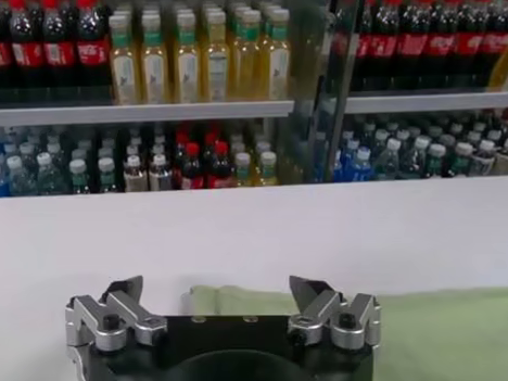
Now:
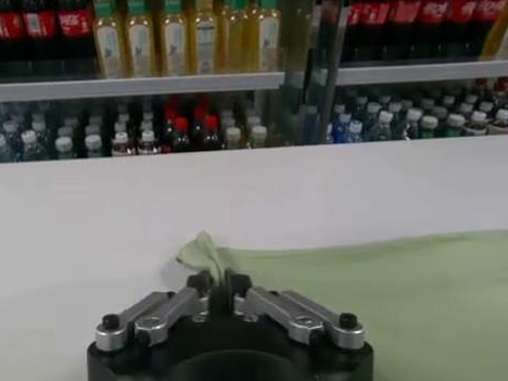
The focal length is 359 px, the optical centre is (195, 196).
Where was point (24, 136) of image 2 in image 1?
[39, 158]
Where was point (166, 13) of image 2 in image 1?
[180, 44]
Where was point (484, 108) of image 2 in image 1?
[492, 136]
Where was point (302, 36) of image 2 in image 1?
[311, 66]
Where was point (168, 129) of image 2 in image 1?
[179, 153]
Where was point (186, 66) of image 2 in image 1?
[198, 94]
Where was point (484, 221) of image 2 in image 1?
[489, 265]
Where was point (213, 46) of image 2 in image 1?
[224, 75]
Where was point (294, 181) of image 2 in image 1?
[304, 220]
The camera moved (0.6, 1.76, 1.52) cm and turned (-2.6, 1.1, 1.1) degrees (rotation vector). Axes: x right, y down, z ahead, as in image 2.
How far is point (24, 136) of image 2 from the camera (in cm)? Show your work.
In image 1: (39, 158)
Lens distortion: small
Corrected for the turn = (39, 158) rotated by (2.6, -1.1, -1.1) degrees = (29, 144)
Parallax in y = 144 − 136 = 8 px, too small to triangulate
Depth by eye ≈ 87.0 cm
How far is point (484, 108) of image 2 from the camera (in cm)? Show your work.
In image 1: (492, 136)
Lens distortion: small
Corrected for the turn = (492, 136) rotated by (2.6, -1.1, -1.1) degrees = (482, 115)
Parallax in y = 115 − 108 = 7 px, too small to triangulate
Depth by eye ≈ 102.8 cm
